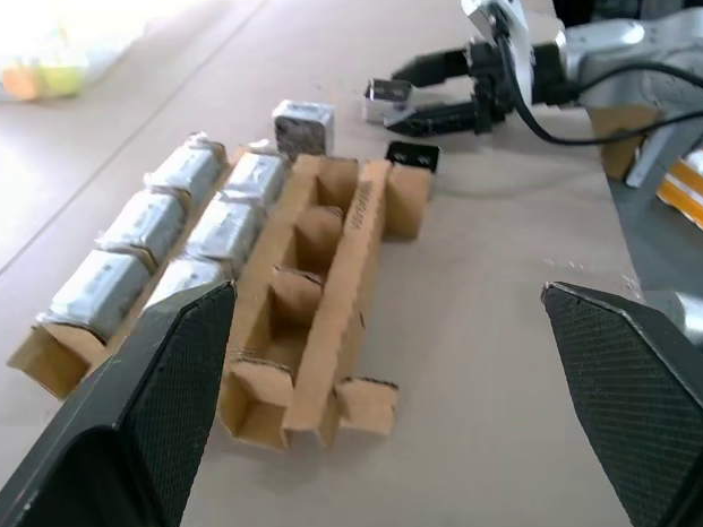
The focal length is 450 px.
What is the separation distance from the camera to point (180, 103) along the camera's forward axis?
396mm

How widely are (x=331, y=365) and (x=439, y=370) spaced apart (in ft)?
0.21

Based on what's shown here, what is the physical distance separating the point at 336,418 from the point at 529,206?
0.664ft

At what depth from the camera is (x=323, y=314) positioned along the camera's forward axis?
0.20 m

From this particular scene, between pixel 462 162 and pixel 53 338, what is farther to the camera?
pixel 462 162

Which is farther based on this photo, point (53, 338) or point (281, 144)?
point (281, 144)

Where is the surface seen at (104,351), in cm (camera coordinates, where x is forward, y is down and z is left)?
(19.7, 3.9, 11.0)

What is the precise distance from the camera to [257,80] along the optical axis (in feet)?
1.40

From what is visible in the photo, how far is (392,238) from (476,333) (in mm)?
83

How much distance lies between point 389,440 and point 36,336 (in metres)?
0.16

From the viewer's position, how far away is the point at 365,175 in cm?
27.0

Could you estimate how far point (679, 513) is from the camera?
6.2cm

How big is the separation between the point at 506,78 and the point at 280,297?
0.752 feet

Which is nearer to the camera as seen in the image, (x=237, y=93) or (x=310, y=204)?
(x=310, y=204)

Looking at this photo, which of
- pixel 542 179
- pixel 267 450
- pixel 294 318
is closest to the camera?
pixel 267 450

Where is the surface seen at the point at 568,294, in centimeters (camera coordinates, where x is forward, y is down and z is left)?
(8.9, 0.6, -4.3)

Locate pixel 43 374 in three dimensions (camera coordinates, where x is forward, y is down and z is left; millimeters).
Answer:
(198, 50, 138)

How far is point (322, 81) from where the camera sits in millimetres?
424

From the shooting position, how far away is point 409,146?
31.9cm

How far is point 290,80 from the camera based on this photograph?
426 mm

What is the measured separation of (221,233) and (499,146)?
0.24 m

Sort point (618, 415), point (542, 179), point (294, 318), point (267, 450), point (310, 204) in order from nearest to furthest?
point (618, 415), point (267, 450), point (294, 318), point (310, 204), point (542, 179)

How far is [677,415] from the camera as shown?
62 mm
